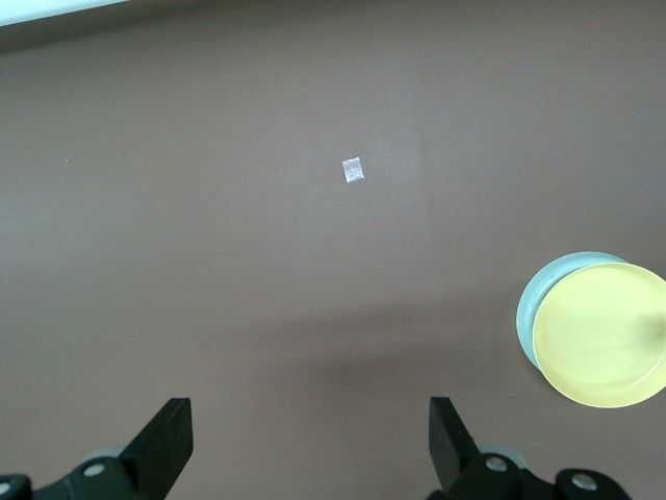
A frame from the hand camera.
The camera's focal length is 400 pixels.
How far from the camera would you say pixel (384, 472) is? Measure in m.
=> About 0.574 m.
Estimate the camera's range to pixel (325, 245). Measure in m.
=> Looks like 0.555 m.
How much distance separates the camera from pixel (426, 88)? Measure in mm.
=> I'd say 525 mm.
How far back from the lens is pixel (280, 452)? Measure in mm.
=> It's roughly 587 mm from the lens.
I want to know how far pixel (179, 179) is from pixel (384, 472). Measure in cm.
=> Approximately 50.8 cm.
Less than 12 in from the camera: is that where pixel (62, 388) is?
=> No.
